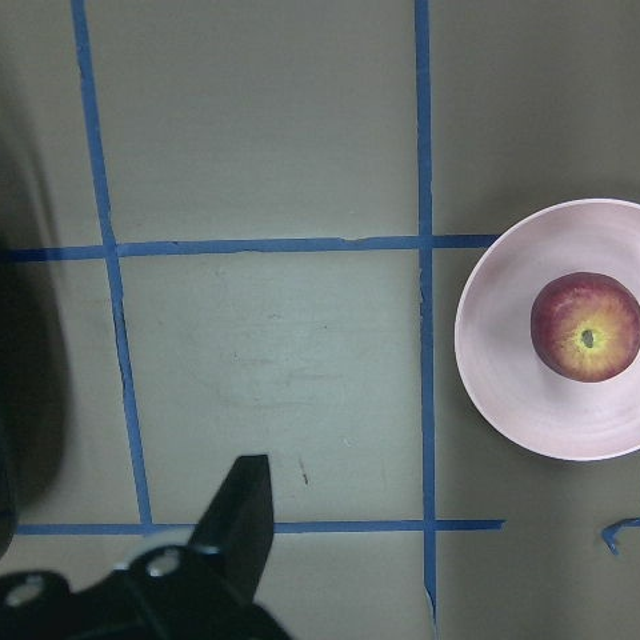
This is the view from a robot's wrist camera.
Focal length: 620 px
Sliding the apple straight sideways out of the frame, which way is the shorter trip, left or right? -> Right.
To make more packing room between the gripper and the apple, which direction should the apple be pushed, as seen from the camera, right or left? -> Right.
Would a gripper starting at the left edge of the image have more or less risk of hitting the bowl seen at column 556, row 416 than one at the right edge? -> Less.
